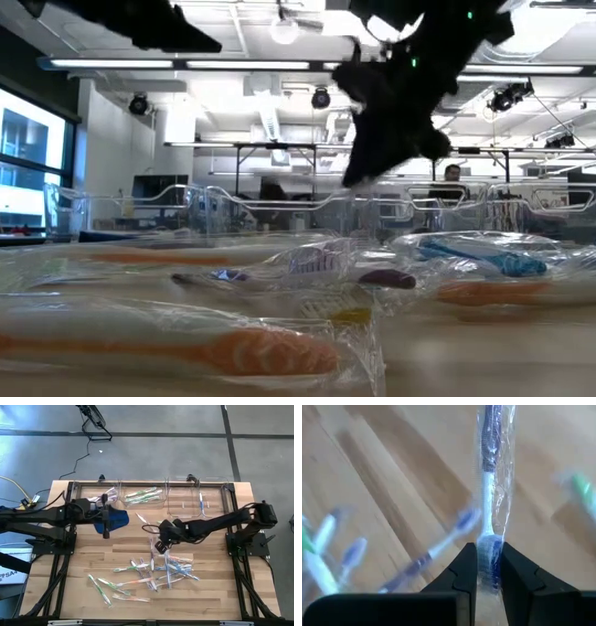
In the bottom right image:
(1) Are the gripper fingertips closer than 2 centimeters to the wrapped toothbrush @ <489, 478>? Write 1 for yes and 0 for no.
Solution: 0
